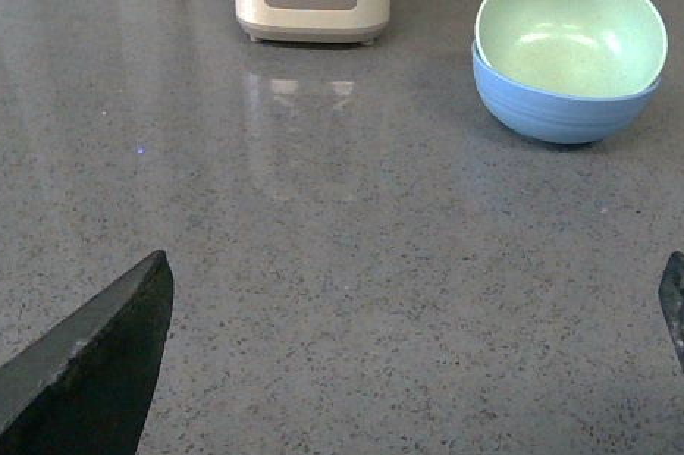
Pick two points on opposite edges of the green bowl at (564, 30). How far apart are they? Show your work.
Actual size ≈ 13.1 cm
Opposite edges: (479, 11), (666, 49)
Apparent size = sqrt((666 - 479)^2 + (49 - 11)^2) = 191 px
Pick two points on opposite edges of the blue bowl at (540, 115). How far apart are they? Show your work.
Actual size ≈ 11.0 cm
Opposite edges: (476, 86), (636, 116)
Apparent size = sqrt((636 - 476)^2 + (116 - 86)^2) = 163 px
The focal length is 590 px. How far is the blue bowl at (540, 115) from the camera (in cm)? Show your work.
Depth = focal length * actual size / apparent size = 590 * 11.0 / 163 = 39.8 cm
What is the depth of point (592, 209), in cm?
36.9
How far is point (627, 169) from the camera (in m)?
0.41
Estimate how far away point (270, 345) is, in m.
0.27
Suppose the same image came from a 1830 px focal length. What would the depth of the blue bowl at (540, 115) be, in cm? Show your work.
Depth = focal length * actual size / apparent size = 1830 * 11.0 / 163 = 123.5 cm
